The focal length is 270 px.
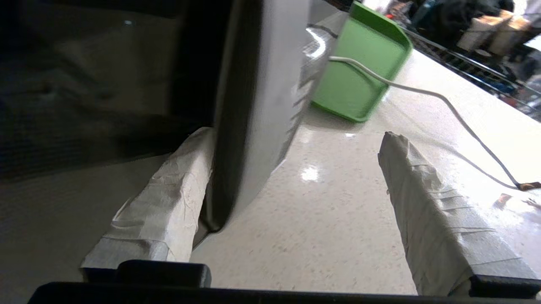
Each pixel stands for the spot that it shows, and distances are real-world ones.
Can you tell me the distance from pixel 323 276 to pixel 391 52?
510 millimetres

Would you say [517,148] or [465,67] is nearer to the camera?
[517,148]

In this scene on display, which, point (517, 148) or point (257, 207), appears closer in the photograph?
point (257, 207)

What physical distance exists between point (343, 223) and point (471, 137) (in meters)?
0.35

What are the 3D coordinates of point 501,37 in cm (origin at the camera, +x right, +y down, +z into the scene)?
(75.3, -37.7, 87.9)

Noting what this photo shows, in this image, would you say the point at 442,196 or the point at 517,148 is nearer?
the point at 442,196

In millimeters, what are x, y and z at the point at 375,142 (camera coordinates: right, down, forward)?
(160, -16, 416)

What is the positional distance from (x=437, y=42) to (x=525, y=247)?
2.642 feet

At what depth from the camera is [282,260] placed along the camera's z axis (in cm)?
26.9

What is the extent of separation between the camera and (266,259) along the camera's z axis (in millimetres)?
264

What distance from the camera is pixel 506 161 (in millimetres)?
477

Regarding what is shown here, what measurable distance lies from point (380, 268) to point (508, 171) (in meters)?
0.34

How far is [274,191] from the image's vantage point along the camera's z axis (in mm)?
313

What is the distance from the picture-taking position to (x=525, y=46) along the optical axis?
2.795ft

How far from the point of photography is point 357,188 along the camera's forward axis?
0.35 metres

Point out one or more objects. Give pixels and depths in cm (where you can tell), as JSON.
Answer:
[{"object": "thin white cord", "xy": [455, 113]}, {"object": "green tray", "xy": [358, 74], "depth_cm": 50.3}]

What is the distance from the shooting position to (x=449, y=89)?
0.57 meters

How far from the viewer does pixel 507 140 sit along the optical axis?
517 mm
